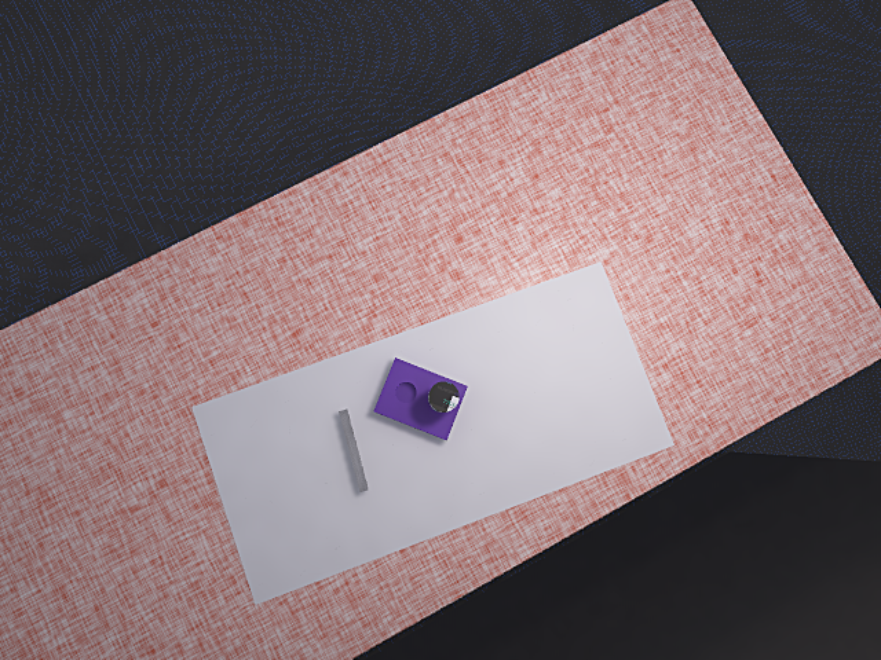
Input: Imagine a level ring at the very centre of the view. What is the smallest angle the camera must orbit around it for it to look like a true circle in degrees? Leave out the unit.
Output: 8
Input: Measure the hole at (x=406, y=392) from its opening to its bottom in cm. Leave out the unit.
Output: 1.1
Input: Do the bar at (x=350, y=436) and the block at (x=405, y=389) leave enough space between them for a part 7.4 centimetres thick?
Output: Nope.
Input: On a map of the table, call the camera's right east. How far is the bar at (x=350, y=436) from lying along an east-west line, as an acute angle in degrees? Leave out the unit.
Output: 74
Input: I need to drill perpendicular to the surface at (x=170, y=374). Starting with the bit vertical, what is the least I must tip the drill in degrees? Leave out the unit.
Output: 0
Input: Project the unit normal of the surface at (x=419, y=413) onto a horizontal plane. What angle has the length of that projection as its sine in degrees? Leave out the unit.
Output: 0
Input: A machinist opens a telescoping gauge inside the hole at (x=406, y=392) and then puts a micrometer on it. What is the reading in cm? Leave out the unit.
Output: 3.1
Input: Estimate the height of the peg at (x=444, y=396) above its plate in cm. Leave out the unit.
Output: 5.4
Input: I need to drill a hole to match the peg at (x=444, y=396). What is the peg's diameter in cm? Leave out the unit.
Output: 4.4
